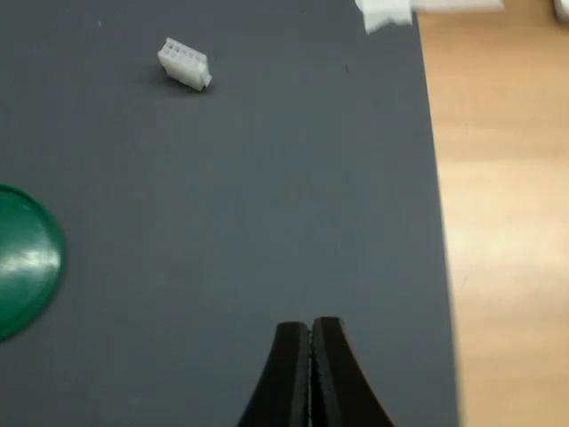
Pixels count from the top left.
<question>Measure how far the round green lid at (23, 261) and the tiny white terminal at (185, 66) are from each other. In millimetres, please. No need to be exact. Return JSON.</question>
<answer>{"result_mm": 135}</answer>
